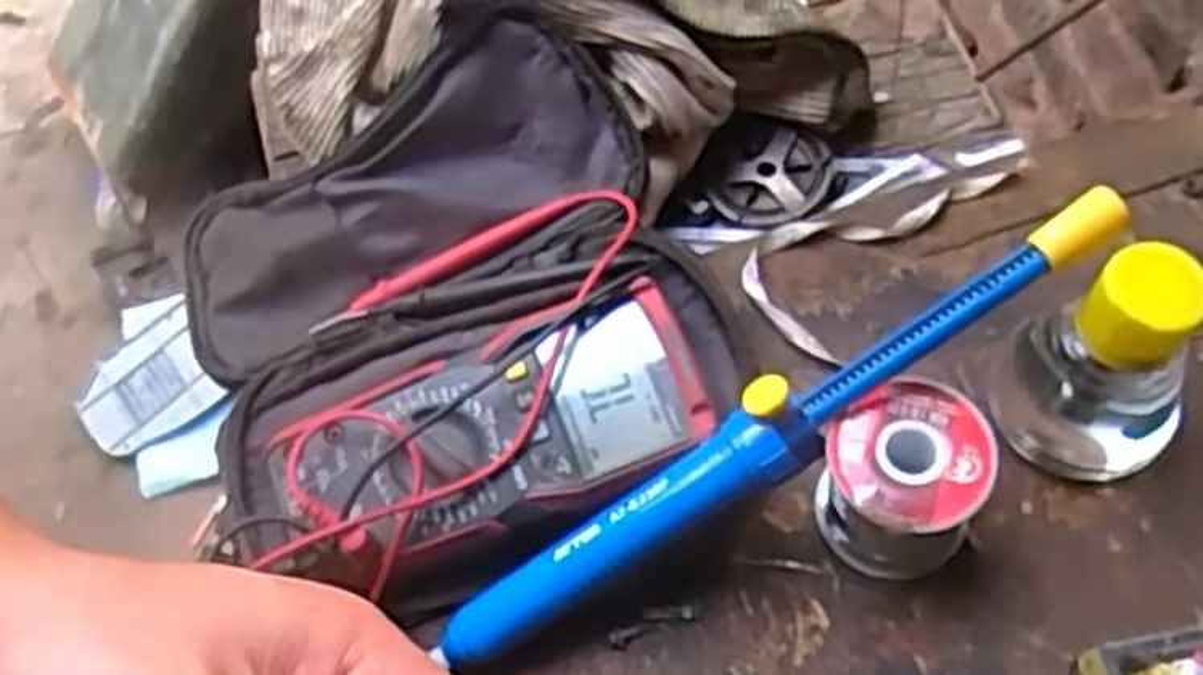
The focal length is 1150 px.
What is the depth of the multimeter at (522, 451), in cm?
48.6
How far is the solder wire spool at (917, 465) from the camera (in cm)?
47.5
